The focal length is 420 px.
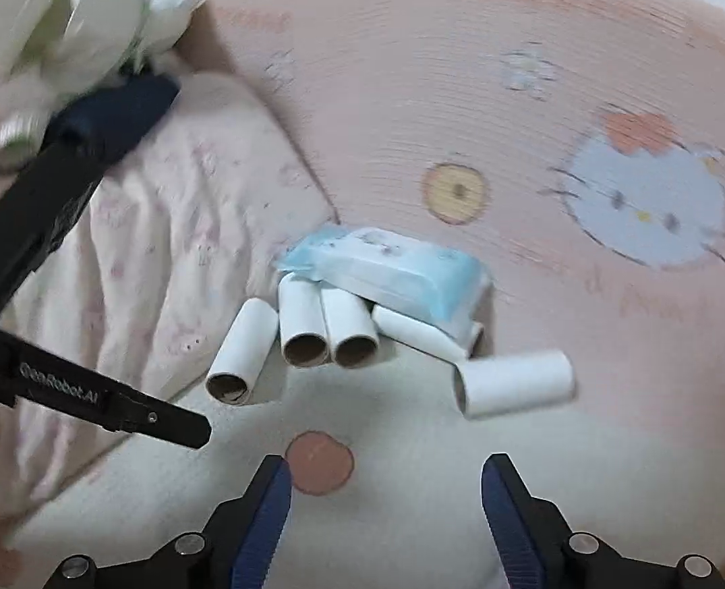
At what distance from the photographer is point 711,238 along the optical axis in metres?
0.311

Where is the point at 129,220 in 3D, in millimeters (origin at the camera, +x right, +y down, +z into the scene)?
(-227, -79, 357)

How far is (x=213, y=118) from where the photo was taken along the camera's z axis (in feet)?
1.473

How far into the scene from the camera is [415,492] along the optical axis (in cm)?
26.8

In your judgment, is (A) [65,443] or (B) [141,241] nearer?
(A) [65,443]

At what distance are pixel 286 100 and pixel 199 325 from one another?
1.061 ft

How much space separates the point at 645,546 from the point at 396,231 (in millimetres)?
400

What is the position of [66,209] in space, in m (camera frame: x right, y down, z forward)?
(-0.108, -0.035, 0.122)

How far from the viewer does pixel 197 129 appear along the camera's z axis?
435mm

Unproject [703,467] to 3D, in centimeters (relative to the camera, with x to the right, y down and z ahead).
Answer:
(30.9, 14.4, 25.4)

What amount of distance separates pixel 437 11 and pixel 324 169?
0.239 m

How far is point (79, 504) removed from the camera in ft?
0.776

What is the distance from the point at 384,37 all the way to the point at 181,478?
1.584ft

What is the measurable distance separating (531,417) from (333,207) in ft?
1.067

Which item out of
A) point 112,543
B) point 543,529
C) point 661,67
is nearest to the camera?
point 543,529

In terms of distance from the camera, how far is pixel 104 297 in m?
0.320

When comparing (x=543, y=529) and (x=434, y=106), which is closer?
(x=543, y=529)

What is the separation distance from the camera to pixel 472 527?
243mm

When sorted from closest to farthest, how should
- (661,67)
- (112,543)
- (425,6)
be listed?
1. (112,543)
2. (661,67)
3. (425,6)

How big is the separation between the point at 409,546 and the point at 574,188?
1.159 ft

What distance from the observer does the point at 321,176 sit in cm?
50.6

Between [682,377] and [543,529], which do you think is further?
[682,377]

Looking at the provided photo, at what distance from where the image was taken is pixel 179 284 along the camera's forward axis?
368 mm
